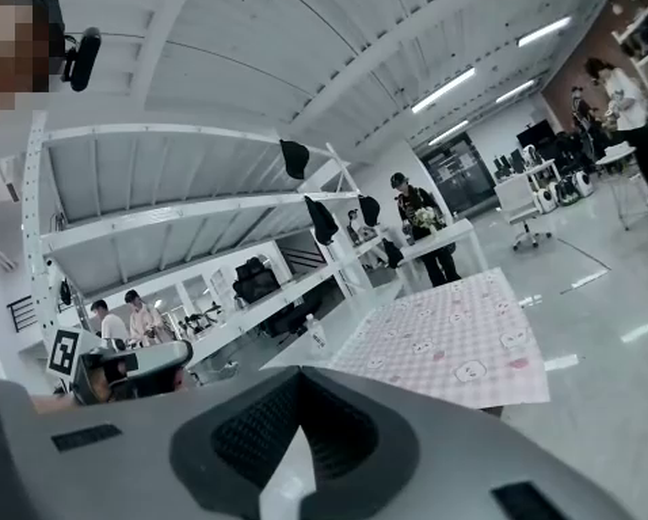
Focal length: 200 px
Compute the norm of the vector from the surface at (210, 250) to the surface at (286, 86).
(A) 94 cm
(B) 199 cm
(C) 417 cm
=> B
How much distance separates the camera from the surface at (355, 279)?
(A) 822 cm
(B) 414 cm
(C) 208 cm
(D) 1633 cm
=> C
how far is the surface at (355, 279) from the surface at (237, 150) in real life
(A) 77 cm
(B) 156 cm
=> B
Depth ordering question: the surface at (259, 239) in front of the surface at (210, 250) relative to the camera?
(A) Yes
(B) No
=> B
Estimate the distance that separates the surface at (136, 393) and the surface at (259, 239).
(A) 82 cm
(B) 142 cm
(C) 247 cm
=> B
